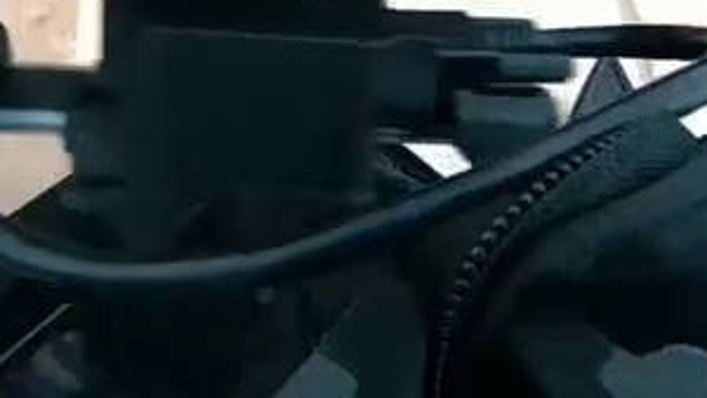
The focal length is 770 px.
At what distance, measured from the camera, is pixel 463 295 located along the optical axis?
91 millimetres

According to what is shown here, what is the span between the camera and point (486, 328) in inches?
3.28

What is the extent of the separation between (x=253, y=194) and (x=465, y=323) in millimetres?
67

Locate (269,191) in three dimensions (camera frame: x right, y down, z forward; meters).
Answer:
(-0.016, -0.002, 0.145)

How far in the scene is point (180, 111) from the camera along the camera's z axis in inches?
5.59

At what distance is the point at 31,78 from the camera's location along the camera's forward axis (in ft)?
0.566

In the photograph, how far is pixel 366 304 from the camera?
0.087 meters

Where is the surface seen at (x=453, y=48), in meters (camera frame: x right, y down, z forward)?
(0.024, -0.036, 0.178)

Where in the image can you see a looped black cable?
[314,243]

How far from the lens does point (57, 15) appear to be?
0.384 meters

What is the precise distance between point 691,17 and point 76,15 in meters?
0.410

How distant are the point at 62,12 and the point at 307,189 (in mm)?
292

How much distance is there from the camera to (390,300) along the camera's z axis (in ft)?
0.291

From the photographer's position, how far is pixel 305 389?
68 millimetres

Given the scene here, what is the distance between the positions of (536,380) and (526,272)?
0.031m
